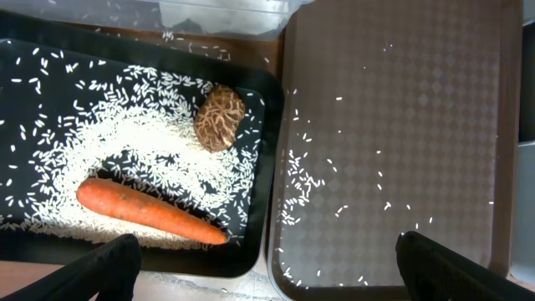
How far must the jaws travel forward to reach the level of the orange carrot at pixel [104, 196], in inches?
4.6 in ahead.
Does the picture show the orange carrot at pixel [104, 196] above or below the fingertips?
The orange carrot at pixel [104, 196] appears above the fingertips in the picture.
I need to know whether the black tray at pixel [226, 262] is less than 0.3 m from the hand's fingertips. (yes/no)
yes
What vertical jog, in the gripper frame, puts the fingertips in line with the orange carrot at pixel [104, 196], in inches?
It's 2.5 in down.
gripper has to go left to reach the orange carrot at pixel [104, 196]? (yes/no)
yes
